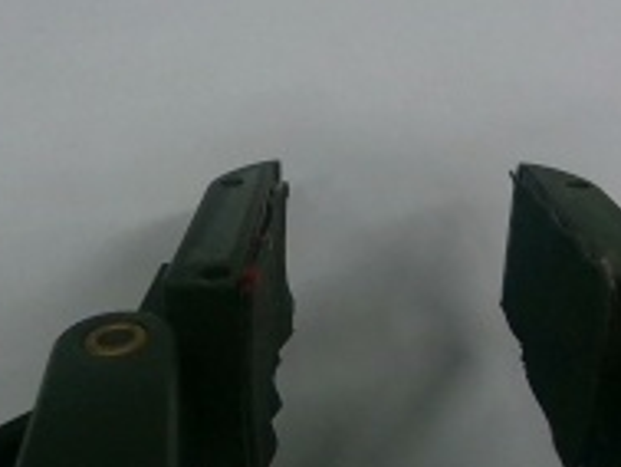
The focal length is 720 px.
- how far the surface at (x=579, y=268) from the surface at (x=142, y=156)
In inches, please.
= 3.2
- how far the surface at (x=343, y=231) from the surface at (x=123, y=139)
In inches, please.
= 1.7
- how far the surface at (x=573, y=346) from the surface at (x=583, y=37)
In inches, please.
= 3.5
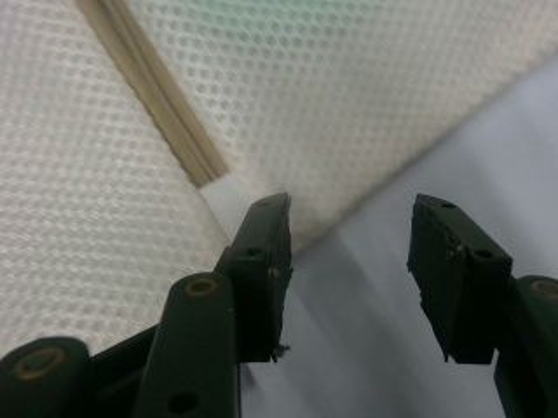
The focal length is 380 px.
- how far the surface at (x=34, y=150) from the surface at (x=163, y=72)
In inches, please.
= 2.0
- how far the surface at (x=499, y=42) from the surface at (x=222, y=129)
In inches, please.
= 4.0
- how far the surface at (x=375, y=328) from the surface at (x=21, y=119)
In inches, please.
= 5.4
